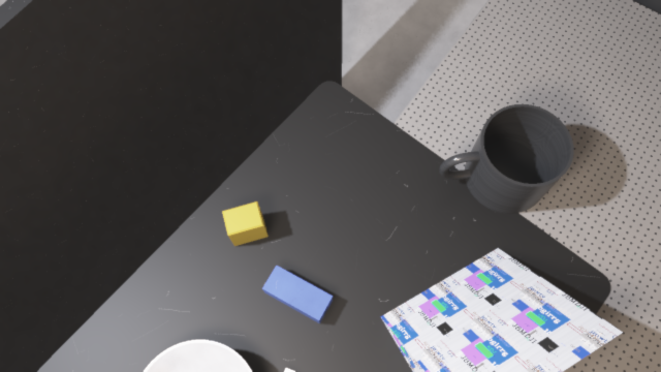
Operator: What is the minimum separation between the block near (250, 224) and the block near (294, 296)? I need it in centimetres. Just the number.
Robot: 4
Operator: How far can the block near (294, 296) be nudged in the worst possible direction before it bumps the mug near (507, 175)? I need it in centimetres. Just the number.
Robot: 17
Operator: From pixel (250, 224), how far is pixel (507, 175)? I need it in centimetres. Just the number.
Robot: 29
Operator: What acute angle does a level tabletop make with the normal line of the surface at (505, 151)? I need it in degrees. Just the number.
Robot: 90
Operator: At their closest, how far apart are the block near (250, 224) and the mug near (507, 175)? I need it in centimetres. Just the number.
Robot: 19
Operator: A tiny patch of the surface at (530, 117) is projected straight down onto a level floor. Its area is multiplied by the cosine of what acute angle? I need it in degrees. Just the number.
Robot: 90
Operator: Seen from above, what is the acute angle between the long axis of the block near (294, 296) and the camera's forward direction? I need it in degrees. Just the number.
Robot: 59
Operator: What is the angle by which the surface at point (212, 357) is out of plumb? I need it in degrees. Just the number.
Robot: 42
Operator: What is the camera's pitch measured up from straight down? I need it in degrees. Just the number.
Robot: 22
